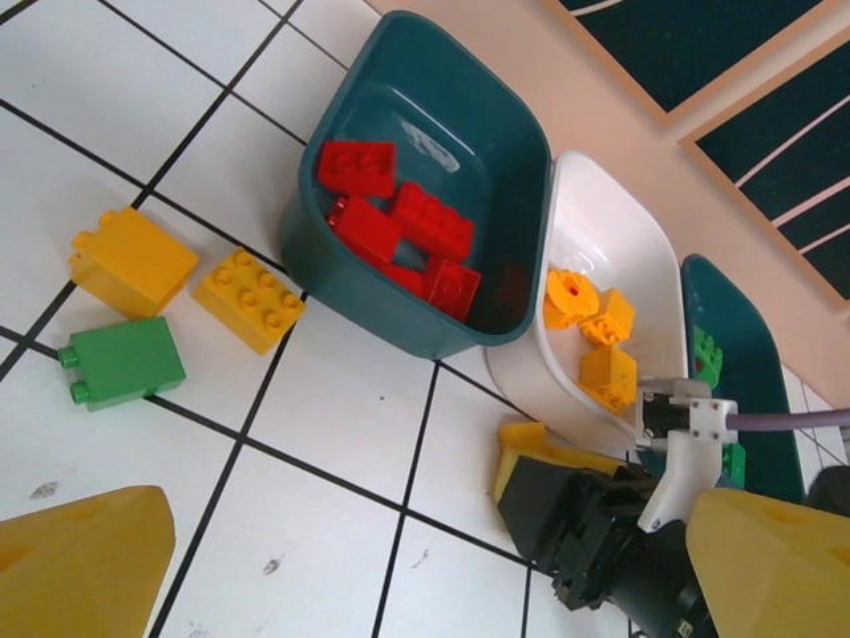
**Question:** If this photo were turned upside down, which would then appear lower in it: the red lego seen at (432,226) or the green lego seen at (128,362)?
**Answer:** the red lego

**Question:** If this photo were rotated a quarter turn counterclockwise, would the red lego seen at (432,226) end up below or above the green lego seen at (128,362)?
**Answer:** above

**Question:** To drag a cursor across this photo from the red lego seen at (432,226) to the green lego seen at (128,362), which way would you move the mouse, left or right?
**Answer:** left

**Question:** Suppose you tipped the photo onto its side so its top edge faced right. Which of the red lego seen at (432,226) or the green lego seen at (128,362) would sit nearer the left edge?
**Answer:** the green lego

